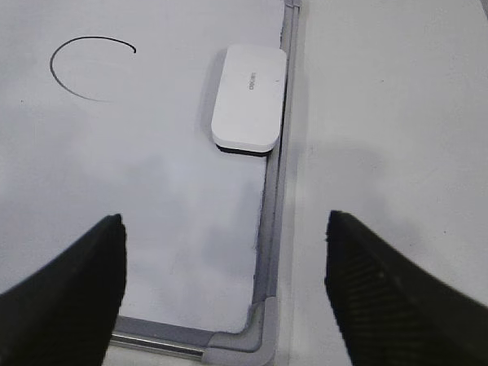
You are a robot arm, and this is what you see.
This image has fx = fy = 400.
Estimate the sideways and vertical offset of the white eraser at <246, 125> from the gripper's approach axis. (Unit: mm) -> 23 mm to the right, 49 mm down
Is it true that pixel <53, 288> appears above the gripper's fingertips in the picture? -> no
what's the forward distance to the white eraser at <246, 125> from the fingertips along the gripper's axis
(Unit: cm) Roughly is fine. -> 23 cm
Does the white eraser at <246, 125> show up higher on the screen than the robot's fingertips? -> yes
